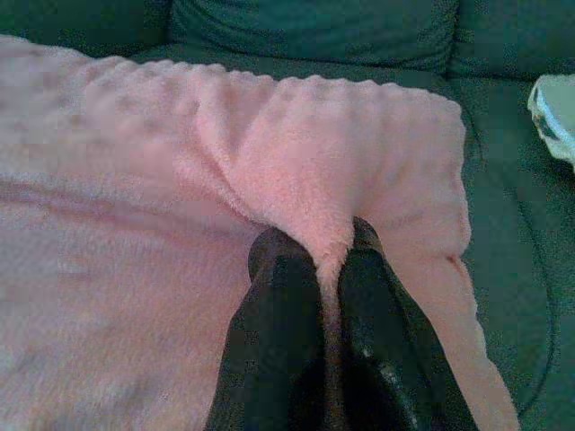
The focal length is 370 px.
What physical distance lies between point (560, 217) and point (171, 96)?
0.330m

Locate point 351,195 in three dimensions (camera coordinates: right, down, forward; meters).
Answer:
(0.016, -0.004, 0.092)

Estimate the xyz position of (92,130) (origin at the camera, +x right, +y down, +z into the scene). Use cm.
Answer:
(-6.1, -2.6, 11.3)

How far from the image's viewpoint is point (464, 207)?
13.9 cm

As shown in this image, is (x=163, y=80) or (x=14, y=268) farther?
(x=163, y=80)

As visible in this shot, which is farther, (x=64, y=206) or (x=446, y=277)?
(x=446, y=277)

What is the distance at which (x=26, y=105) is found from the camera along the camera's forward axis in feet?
0.390

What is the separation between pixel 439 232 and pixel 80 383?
0.375 feet

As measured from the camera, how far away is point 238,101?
0.131 metres

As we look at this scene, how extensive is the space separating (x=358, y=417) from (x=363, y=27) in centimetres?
62.5

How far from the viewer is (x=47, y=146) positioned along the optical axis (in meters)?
0.104

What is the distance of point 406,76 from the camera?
583 mm

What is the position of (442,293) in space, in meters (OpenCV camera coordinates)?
(0.049, 0.025, 0.115)

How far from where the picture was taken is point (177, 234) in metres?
0.101

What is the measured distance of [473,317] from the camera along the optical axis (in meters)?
0.114

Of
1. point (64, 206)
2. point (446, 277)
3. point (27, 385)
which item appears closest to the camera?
point (27, 385)

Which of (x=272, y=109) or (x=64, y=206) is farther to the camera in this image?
(x=272, y=109)

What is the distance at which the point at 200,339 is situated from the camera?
8.5cm

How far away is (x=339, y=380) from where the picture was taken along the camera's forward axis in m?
0.067

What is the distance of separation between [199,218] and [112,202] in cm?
2.4

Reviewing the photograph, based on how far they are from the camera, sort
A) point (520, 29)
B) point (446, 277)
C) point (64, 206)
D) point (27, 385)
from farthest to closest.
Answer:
point (520, 29) → point (446, 277) → point (64, 206) → point (27, 385)

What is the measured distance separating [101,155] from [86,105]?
0.103 ft
